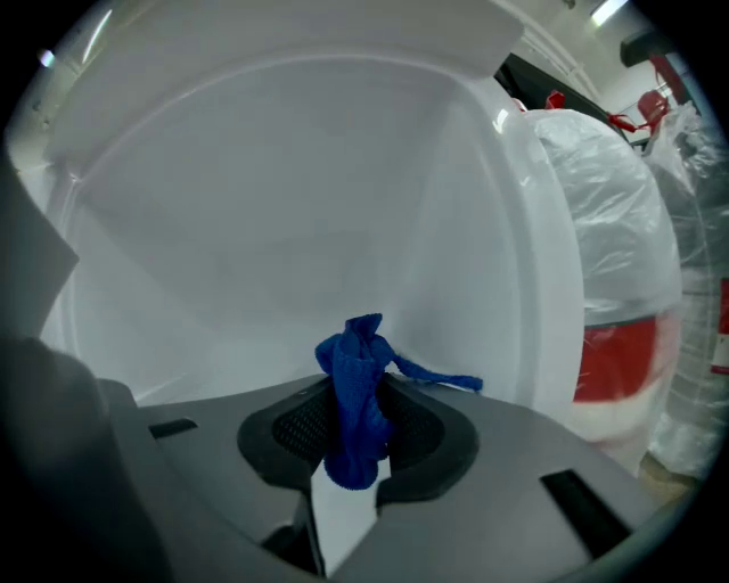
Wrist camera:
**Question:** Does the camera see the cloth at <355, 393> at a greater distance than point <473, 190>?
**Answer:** no

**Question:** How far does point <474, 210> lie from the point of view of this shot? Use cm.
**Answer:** ~17.8 centimetres

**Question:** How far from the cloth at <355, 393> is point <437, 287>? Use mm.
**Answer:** ~155 millimetres

